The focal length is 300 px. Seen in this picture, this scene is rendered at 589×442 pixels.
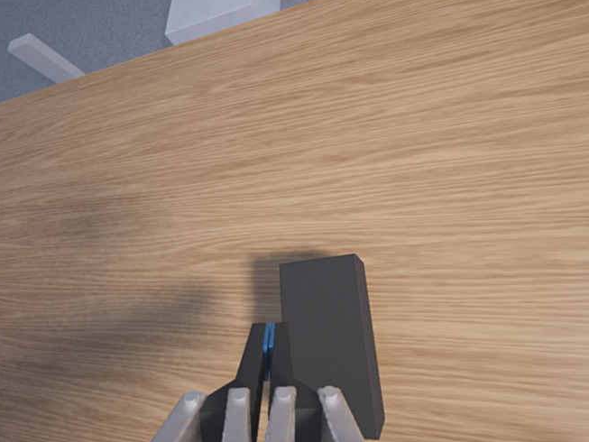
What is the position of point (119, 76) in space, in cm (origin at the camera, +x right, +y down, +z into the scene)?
(-22.4, -18.5, 39.8)

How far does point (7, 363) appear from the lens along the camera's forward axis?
12.56 inches

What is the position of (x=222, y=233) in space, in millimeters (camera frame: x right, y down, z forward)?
(-63, 11, 269)

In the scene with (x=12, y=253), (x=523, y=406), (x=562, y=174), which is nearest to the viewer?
(x=523, y=406)

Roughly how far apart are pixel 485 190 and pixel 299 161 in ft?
0.47

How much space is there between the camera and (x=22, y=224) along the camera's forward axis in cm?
38.1

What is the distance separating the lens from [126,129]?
1.184ft

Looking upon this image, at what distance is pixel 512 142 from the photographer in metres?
0.20

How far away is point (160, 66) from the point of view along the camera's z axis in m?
0.37

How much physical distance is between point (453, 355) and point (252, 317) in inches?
5.55

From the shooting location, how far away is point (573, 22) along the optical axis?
213mm

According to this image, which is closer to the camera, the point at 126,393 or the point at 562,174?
the point at 562,174

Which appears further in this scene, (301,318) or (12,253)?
(12,253)

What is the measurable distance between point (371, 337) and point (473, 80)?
20.2cm

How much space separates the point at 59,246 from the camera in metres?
0.34

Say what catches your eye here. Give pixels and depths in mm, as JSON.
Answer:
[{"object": "box", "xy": [334, 334], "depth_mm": 174}]

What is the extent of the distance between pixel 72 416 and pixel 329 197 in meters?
0.30

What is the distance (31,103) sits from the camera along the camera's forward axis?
0.46 m
